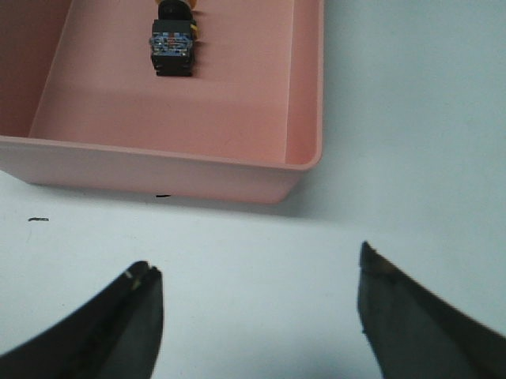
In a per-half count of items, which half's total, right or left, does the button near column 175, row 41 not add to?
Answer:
right
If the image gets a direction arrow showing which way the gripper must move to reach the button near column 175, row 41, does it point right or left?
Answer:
left
